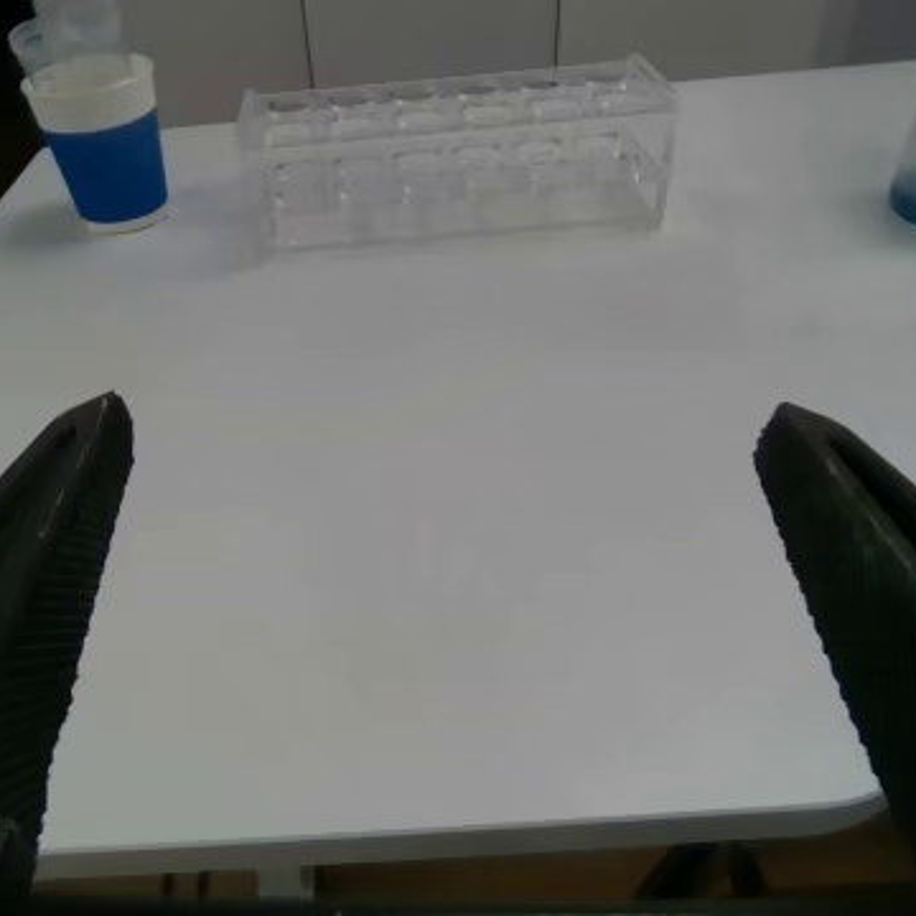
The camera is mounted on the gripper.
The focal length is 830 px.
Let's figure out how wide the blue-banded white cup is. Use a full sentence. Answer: The blue-banded white cup measures 63 mm across.
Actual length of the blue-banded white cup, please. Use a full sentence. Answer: At full length, the blue-banded white cup measures close to 99 mm.
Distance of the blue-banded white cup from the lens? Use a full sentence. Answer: The blue-banded white cup sits 471 mm from the camera.
